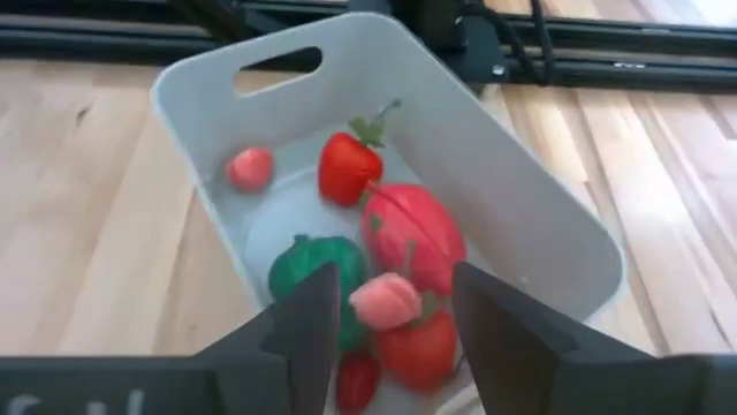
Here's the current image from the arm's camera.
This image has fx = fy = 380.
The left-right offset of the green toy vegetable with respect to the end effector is 4 cm left.
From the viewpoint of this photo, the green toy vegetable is 17 cm away.
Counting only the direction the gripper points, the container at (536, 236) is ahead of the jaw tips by 7 cm.
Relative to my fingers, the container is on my right.
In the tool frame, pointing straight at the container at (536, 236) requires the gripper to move down.
